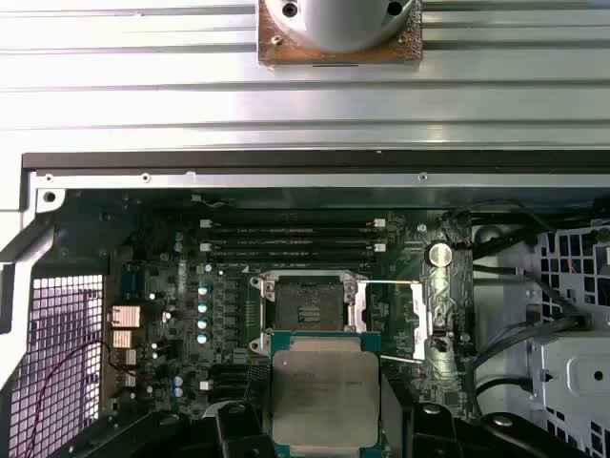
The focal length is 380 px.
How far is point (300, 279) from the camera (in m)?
0.33
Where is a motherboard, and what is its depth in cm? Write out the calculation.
Location: (211, 277)
Opposite edges: (111, 307), (473, 307)
Span in the image = 473 - 111 = 362 px
True span ≈ 30.3 cm
Distance = focal length × true span / span in the image = 380 × 30.3 / 362 = 31.8 cm
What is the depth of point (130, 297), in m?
0.33
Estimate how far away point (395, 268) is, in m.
0.33
